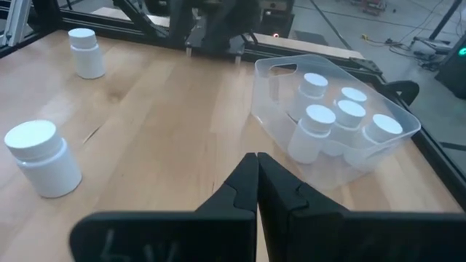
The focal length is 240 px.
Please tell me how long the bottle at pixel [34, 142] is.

0.076 m

